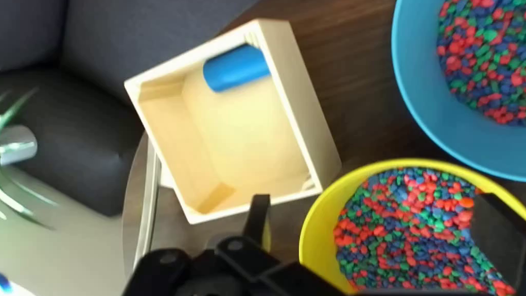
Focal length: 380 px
The width of the box is 14 cm.
In the comparison between the box and the blue cylinder at <237, 67>, the closer to the camera is the blue cylinder.
